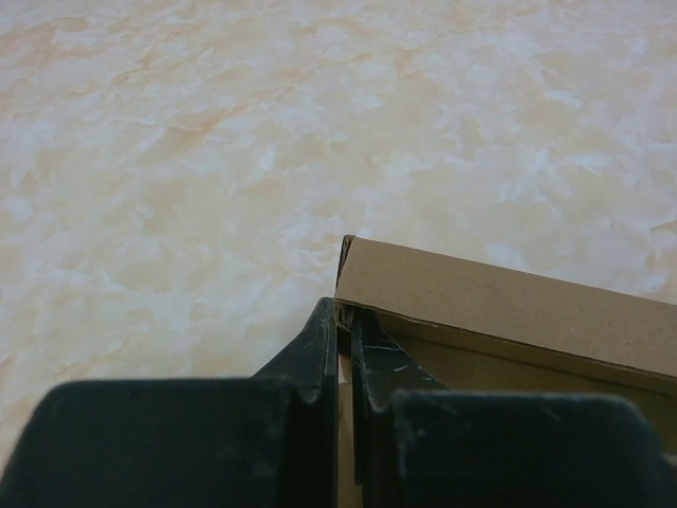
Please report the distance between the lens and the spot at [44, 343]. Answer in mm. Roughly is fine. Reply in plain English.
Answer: The camera is 199 millimeters from the spot at [44, 343].
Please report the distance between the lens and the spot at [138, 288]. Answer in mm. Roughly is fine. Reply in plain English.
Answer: The camera is 212 millimeters from the spot at [138, 288].
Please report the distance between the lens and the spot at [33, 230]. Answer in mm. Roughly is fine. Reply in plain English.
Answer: The camera is 237 millimeters from the spot at [33, 230].
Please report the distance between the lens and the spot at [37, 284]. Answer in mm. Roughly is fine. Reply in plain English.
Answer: The camera is 217 millimeters from the spot at [37, 284].
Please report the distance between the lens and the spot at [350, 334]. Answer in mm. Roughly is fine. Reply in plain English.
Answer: The camera is 109 millimeters from the spot at [350, 334].
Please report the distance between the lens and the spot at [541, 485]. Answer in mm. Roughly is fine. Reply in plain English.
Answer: The camera is 29 millimeters from the spot at [541, 485].
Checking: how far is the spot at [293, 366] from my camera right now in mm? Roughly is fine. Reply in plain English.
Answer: The depth is 85 millimeters.
